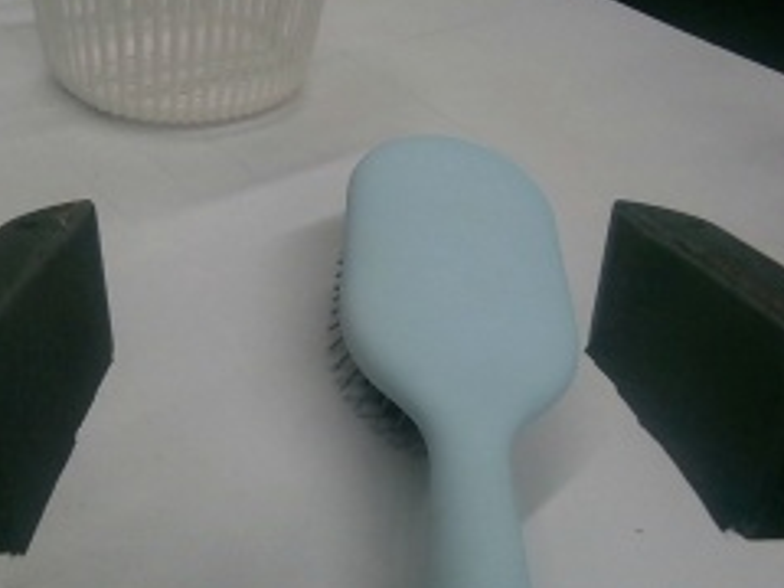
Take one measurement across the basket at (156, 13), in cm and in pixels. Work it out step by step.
Real size ≈ 12.0 cm
Endpoints: (37, 13), (318, 13)
Size in the image = 318 − 37 = 281 px
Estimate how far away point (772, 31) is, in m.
0.582
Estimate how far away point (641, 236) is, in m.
0.097
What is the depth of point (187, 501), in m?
0.186
